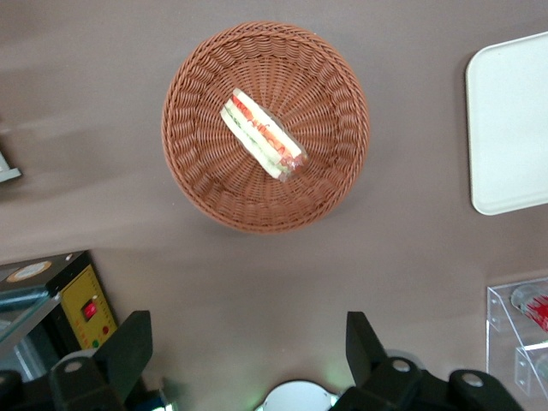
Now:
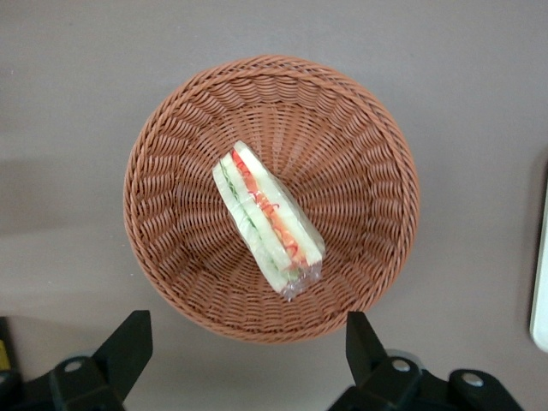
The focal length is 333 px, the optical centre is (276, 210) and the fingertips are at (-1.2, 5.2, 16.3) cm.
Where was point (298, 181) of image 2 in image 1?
[282, 112]
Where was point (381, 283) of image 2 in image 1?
[351, 176]
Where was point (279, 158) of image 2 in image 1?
[266, 97]
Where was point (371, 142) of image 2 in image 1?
[329, 74]
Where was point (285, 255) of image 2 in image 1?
[277, 154]
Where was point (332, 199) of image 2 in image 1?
[308, 121]
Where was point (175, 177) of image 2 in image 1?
[194, 124]
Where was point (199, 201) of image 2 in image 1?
[214, 139]
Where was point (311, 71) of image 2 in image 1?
[277, 29]
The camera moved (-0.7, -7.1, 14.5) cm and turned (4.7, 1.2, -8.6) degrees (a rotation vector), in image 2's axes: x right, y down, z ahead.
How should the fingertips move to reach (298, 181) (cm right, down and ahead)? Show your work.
Same point in image 1: (282, 112)
Lens distortion: small
With the camera's turn undone = (282, 112) rotated by (-4.7, -1.2, 8.6) degrees = (287, 142)
Disparity in y = 142 − 181 = -39 px
Pixels from centre = 142 − 210 = -68 px
Depth = (focal length × move down − pixels from centre × move ahead) ÷ disparity = (333 × (-7.1) − (-68) × 14.5) ÷ (-39) = (-2364.3 − (-986)) ÷ (-39) = -1378.3 ÷ (-39) = 35.3 cm
Right of the camera = (x − centre x) × depth ÷ focal length = (298 − 276) × 35.3 ÷ 333 = 2.3 cm
Down from the camera = (y − centre y) × depth ÷ focal length = (181 − 210) × 35.3 ÷ 333 = -3.1 cm
Offset = (right, down, depth) − fingertips = (2.3, -3.1, 35.3) − (-1.2, 5.2, 16.3) = (3.5, -8.3, 19.0) cm
Between the fingers? no
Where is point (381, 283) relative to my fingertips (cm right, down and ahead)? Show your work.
Same point in image 1: (351, 176)
Lens distortion: small
With the camera's turn undone = (351, 176) rotated by (-4.7, -1.2, 8.6) degrees = (346, 214)
Disparity in y = 214 − 283 = -69 px
Pixels from centre = 214 − 210 = 4 px
Depth = (focal length × move down − pixels from centre × move ahead) ÷ disparity = (333 × (-7.1) − 4 × 14.5) ÷ (-69) = (-2364.3 − 58) ÷ (-69) = -2422.3 ÷ (-69) = 35.1 cm
Right of the camera = (x − centre x) × depth ÷ focal length = (381 − 276) × 35.1 ÷ 333 = 11.1 cm
Down from the camera = (y − centre y) × depth ÷ focal length = (283 − 210) × 35.1 ÷ 333 = 7.7 cm
Offset = (right, down, depth) − fingertips = (11.1, 7.7, 35.1) − (-1.2, 5.2, 16.3) = (12.3, 2.5, 18.8) cm
Between the fingers? no
